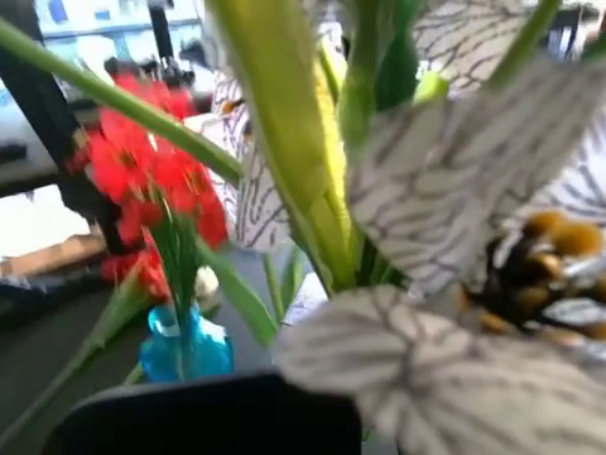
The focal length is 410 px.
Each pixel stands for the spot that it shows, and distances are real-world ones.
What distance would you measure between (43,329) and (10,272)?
169 mm

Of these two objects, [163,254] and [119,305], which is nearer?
[163,254]

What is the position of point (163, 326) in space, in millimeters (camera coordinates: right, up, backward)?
(-131, -94, -402)

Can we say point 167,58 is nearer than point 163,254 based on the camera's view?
No

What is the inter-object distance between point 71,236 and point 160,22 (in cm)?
94.0

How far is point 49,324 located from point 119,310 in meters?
0.10

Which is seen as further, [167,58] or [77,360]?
[167,58]

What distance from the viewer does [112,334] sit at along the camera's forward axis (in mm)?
564

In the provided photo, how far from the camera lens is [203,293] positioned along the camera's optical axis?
61.4 cm

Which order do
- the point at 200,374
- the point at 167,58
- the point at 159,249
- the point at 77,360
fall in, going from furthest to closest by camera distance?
the point at 167,58 → the point at 77,360 → the point at 200,374 → the point at 159,249

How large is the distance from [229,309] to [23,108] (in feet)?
1.12

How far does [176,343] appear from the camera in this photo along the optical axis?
0.40 metres

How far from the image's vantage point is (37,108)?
50.4 centimetres

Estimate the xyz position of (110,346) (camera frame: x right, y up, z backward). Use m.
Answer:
(-0.246, -0.154, -0.551)

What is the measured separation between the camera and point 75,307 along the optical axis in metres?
0.62

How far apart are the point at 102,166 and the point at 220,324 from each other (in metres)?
0.38

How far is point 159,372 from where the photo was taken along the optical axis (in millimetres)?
413

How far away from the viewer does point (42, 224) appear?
82.0 centimetres

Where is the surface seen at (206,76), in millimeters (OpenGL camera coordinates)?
(-264, 418, -1164)

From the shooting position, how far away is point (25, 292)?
61.3cm

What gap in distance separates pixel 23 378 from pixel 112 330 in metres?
0.11

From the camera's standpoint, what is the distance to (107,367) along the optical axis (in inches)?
20.62

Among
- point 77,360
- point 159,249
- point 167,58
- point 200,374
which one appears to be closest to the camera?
point 159,249
